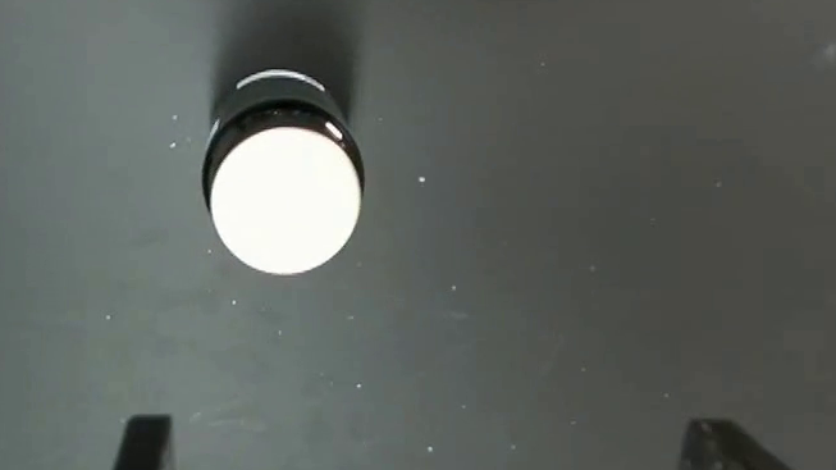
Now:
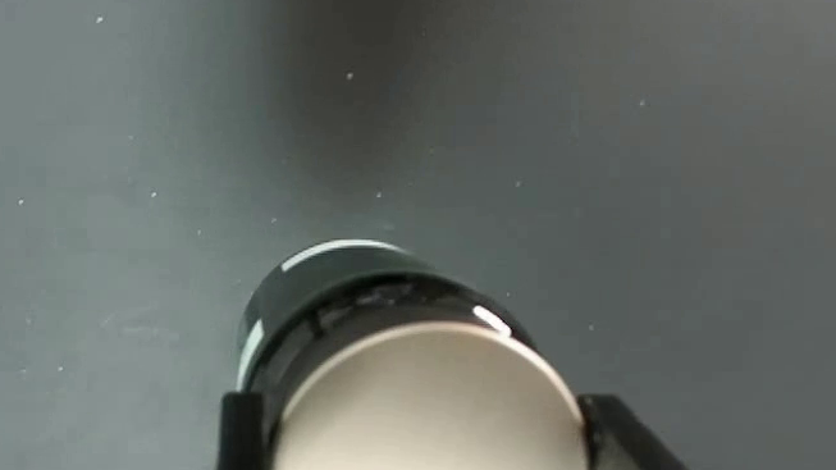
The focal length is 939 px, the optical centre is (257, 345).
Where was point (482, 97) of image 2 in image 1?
[554, 191]
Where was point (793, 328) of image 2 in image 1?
out of view
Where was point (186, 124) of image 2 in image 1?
hidden
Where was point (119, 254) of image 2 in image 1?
[204, 357]
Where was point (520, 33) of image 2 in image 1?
[593, 127]
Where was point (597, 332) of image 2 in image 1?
[673, 398]
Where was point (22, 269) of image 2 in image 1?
[113, 377]
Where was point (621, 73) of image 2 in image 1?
[697, 157]
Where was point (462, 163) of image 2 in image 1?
[536, 253]
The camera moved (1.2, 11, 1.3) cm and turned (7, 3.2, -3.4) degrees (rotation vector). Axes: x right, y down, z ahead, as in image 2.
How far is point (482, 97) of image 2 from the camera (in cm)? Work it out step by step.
In image 1: (554, 191)
Lens distortion: small
With the camera's turn undone = (554, 191) rotated by (-7, -3.2, 3.4) degrees = (499, 324)
Disparity in y = 324 - 97 = 227 px
Pixels from centre = 324 - 345 = -21 px
Depth = (focal length × move down - pixels from centre × move ahead) / disparity = (939 × 11 - (-21) × 1.3) / 227 = (10329 - (-27.3)) / 227 = 10356.3 / 227 = 45.6 cm
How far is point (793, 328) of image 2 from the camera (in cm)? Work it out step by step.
In image 1: out of view, so can't triangulate
Estimated depth ≈ 49.9 cm
